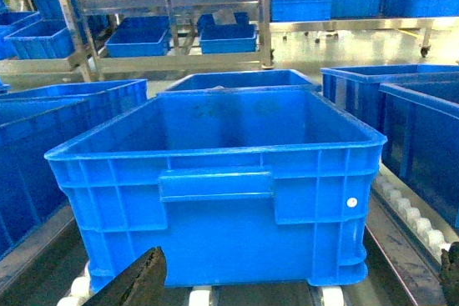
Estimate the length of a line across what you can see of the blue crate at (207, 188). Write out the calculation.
Real span: about 28.9 cm
Edges: (65, 192), (370, 184)
Apparent span = sqrt((370 - 65)^2 + (192 - 184)^2) = 305 px
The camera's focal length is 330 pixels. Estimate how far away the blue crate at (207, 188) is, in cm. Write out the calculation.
Distance = focal length * real span / apparent span = 330 * 28.9 / 305 = 31.3 cm
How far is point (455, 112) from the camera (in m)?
0.429
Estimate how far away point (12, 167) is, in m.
0.476
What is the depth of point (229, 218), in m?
0.321
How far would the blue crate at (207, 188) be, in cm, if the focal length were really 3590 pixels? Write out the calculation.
Distance = focal length * real span / apparent span = 3590 * 28.9 / 305 = 340.2 cm
